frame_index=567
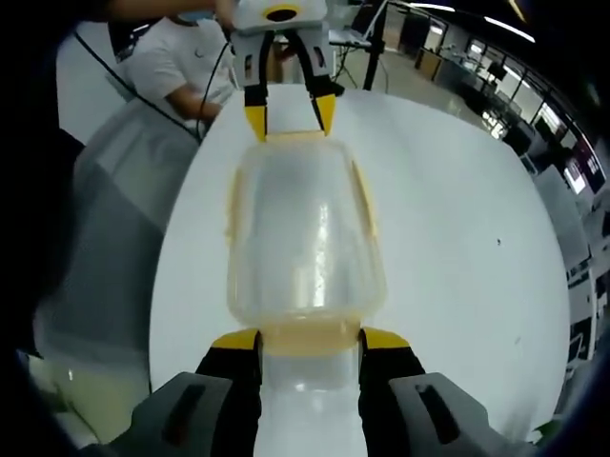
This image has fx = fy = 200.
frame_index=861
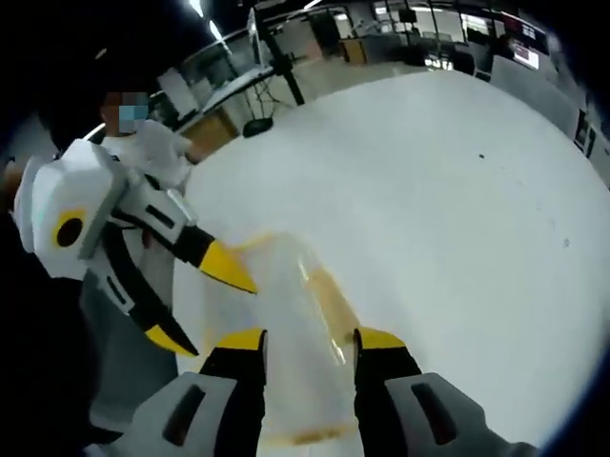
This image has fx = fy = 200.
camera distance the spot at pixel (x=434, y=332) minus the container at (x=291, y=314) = -63mm
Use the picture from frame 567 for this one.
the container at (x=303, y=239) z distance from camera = 204mm
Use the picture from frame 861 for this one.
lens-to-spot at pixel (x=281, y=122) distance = 511mm
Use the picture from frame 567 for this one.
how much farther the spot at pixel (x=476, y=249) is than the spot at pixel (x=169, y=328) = 65mm
